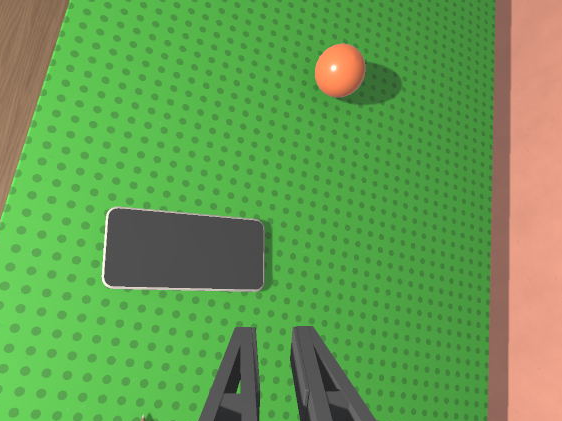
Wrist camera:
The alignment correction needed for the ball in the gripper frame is 10.4cm to the right and 4.0cm up.
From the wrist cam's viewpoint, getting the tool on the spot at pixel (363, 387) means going down.
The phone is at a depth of 36.5cm.
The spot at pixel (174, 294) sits 27.0cm from the gripper's fingertips.
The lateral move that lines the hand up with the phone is 6.3cm to the left.
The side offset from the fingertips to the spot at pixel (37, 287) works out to 18.1cm to the left.
